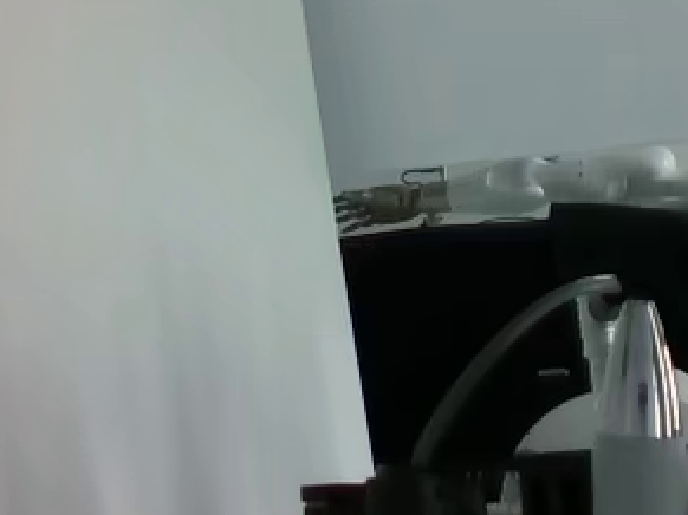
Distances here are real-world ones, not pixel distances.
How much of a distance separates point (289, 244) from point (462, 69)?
165 millimetres

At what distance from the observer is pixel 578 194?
2350 millimetres

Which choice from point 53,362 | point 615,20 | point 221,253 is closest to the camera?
point 53,362

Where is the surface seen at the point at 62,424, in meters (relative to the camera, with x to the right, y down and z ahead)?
(-0.092, 0.054, 0.470)

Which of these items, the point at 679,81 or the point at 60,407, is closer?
the point at 60,407

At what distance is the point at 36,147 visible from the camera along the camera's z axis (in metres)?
0.468

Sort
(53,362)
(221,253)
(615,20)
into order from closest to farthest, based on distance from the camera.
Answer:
(53,362) < (221,253) < (615,20)

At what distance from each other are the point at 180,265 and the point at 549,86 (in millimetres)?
298

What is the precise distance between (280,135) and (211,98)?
0.090m

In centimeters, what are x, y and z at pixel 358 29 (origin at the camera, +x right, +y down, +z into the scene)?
(0.8, -13.0, 81.2)

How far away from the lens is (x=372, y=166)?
831 millimetres

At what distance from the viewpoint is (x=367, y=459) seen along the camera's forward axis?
0.802 m

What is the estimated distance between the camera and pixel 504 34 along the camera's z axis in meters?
0.792

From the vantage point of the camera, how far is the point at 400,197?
96.09 inches

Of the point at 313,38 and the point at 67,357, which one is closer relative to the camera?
the point at 67,357

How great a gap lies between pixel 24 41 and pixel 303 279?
0.933ft

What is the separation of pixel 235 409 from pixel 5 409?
0.630 feet

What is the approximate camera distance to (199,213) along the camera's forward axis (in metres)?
0.601

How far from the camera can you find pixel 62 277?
1.564 ft

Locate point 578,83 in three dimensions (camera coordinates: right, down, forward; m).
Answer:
(0.128, -0.095, 0.790)

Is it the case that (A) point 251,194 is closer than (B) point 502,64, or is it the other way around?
(A) point 251,194

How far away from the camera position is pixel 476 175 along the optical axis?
2.406 metres

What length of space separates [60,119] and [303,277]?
0.258 metres
